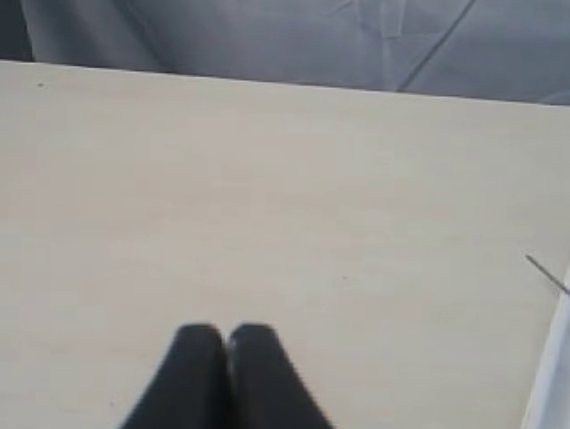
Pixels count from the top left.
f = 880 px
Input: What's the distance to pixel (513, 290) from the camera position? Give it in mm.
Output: 485 mm
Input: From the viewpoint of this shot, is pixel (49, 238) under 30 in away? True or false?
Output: true
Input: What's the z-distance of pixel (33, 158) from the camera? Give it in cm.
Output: 55.3 cm
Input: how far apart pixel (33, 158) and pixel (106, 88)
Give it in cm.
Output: 12.2 cm
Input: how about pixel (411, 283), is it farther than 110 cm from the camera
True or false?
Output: false
